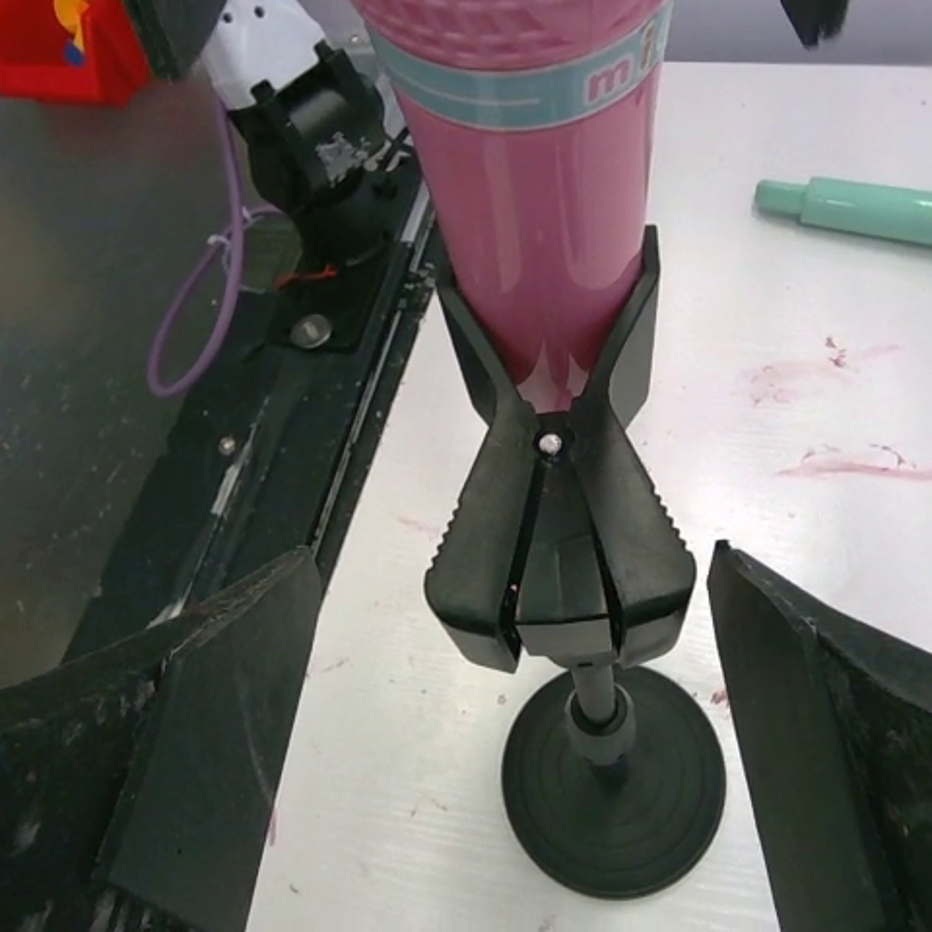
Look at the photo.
> How far is the round stand at (618, 833) beyond where the jaws currently end, along the gripper axis?
18 mm.
> what sideways move puts the gripper in line with the round stand at (618, 833)?
Right by 42 mm.
